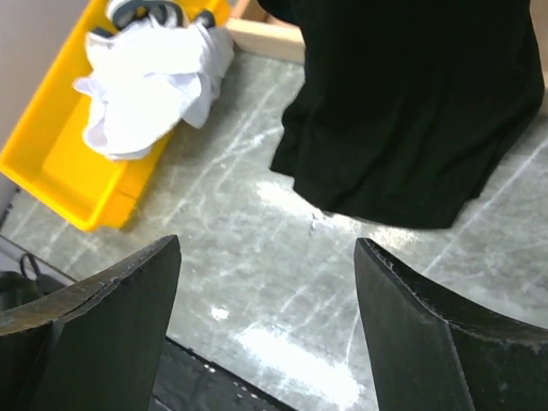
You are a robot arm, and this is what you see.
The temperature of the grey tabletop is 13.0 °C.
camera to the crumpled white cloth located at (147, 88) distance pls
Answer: 20 inches
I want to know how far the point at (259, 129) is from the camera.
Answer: 21 inches
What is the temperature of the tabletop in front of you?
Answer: The tabletop's temperature is 13.0 °C.
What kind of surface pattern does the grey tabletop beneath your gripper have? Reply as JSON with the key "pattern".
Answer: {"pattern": "mottled with pale streaks"}
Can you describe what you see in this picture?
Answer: Between two dark gripper fingers, a black cloth hangs over a shiny grey marbled surface, with a yellow bin holding crumpled white fabric at the upper left.
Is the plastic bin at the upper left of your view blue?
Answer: No, it's yellow.
